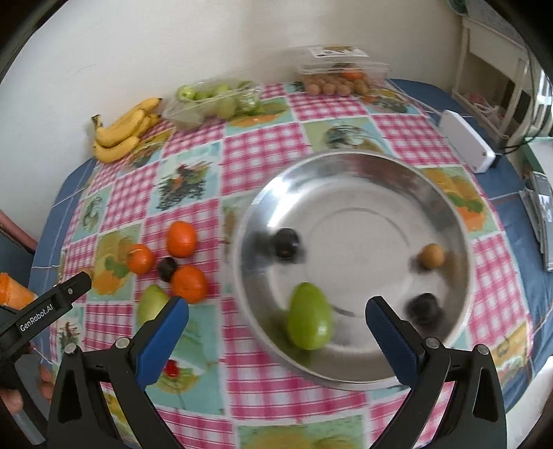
(1) Find the distance between the steel bowl and the camera.
a. 40 centimetres b. 21 centimetres
Solution: b
(2) Find the distance between the green fruit at <310, 314> and the camera.
a. 4 centimetres b. 15 centimetres c. 8 centimetres
Solution: b
(3) Is the green fruit at <310, 314> more than 8 centimetres in width?
a. No b. Yes
Solution: a
(4) How far apart are the green fruit at <310, 314> and the steel bowl at <363, 212> in real space, point to point?
a. 13 centimetres b. 19 centimetres
Solution: a
